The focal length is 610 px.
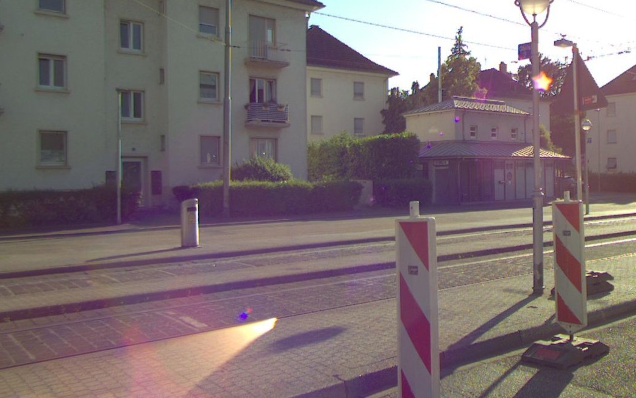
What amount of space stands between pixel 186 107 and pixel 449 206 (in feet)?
43.7

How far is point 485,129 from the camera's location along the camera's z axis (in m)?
36.0

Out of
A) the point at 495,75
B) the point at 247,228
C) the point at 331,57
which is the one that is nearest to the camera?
the point at 247,228

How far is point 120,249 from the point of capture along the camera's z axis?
1379cm

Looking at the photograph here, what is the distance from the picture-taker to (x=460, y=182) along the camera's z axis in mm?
32002

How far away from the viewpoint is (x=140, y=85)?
27379 mm

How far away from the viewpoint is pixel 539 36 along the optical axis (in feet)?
23.4

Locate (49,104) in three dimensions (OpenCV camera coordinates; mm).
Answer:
(-10332, -3562, 24886)

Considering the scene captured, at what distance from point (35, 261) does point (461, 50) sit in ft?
209

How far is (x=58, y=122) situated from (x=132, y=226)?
6697mm

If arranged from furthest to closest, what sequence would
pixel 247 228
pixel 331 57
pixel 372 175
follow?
1. pixel 331 57
2. pixel 372 175
3. pixel 247 228

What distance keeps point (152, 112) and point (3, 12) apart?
21.4 ft

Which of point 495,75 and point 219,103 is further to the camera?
point 495,75

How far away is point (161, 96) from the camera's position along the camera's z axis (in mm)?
27692

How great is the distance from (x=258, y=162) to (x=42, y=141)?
8.31 m

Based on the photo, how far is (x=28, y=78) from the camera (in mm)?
24490

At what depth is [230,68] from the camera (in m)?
29.1

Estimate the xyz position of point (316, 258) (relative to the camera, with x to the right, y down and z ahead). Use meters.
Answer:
(-0.01, 1.04, 11.24)

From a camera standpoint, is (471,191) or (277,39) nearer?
(277,39)

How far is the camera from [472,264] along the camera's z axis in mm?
10527

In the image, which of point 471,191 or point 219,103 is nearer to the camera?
point 219,103

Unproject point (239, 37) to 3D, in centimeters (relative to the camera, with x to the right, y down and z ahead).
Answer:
(-370, -743, 2926)

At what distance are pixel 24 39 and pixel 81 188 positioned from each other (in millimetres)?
5811
